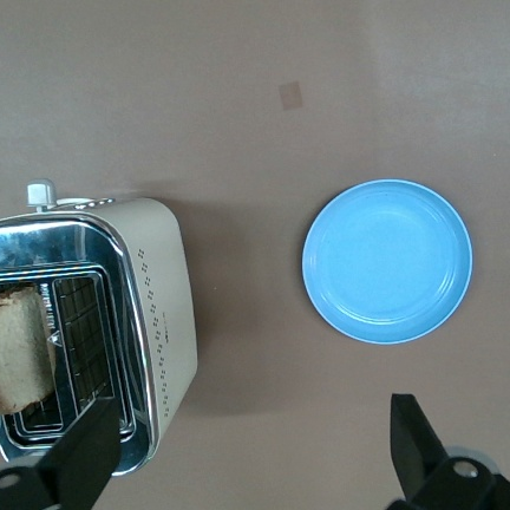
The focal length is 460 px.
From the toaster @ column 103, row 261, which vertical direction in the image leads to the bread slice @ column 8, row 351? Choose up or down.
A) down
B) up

A)

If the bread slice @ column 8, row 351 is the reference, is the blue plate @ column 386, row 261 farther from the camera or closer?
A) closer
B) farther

B)

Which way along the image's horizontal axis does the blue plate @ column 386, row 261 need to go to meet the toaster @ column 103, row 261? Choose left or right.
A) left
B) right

A)

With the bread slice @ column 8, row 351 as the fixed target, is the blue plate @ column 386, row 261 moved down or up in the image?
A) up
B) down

B)

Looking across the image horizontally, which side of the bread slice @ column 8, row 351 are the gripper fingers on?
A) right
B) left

A)

